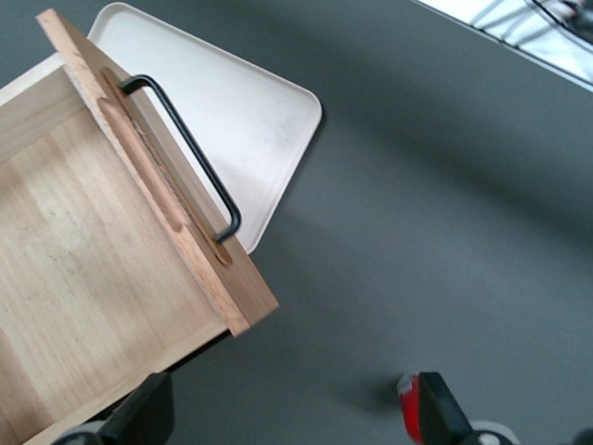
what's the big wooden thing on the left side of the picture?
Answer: it's an open wooden drawer with a handle on its front.
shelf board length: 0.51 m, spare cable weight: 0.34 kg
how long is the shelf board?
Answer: 0.51 m
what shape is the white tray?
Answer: rectangular with rounded corners
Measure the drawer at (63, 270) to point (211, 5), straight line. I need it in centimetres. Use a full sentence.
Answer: In the real scene, the drawer at (63, 270) and point (211, 5) are separated by 44.2 centimetres, point to point.
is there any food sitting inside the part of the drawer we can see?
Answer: no, the part that's visible is empty.
